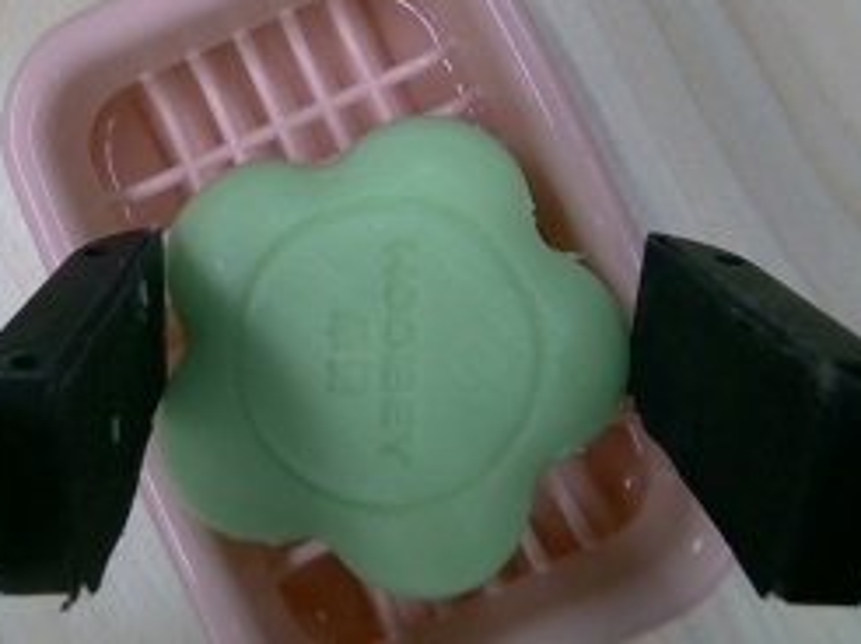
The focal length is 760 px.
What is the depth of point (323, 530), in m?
0.097
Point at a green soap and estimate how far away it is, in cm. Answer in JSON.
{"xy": [404, 362], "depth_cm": 9.6}
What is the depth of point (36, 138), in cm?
12.0
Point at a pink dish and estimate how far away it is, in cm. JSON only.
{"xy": [348, 22], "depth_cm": 13.3}
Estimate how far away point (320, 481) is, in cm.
9.5
